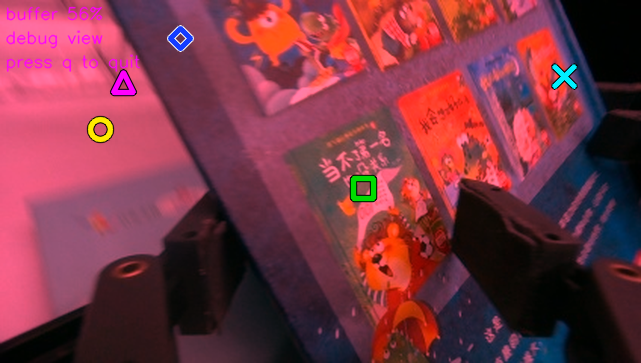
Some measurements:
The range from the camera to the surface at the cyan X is 178 millimetres.
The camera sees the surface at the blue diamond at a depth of 86 millimetres.
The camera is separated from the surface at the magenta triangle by 248 millimetres.
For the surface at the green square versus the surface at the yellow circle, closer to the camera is the surface at the green square.
